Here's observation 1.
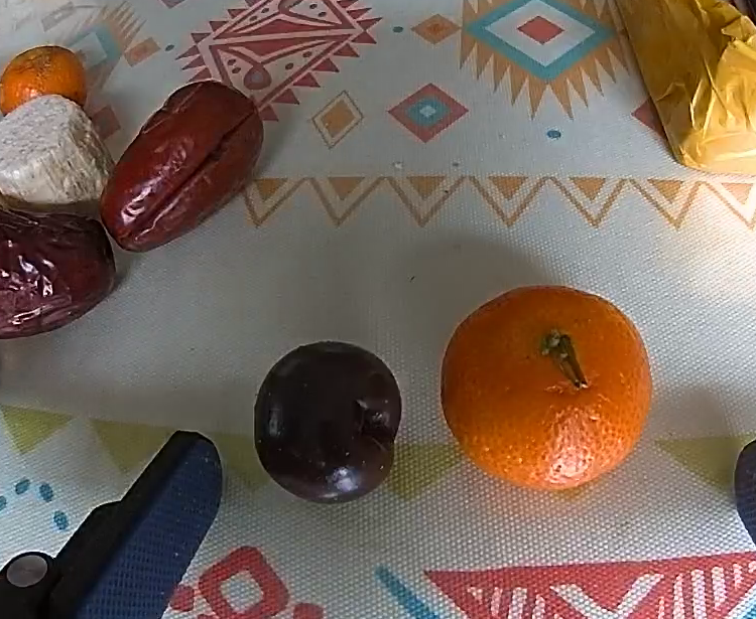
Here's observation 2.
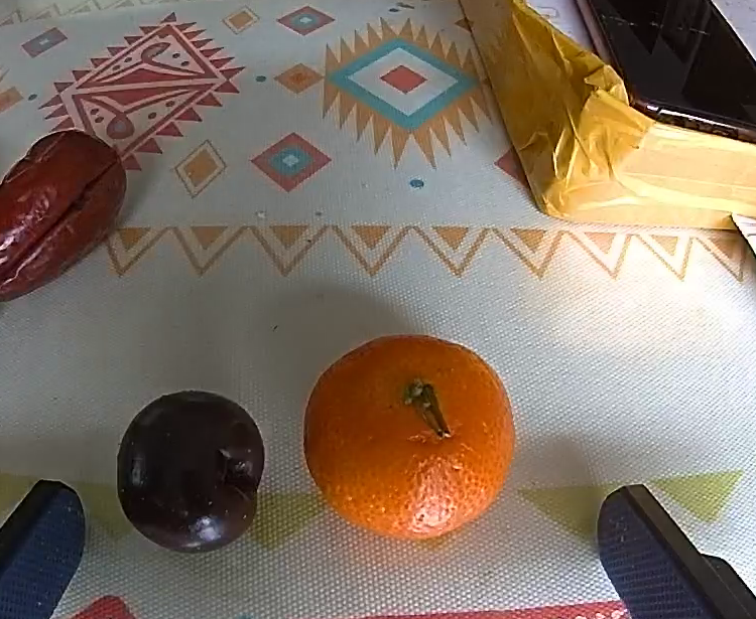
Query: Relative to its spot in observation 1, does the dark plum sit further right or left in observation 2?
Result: left
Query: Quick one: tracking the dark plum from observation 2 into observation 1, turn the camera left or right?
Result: right
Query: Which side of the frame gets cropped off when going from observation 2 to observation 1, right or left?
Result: right
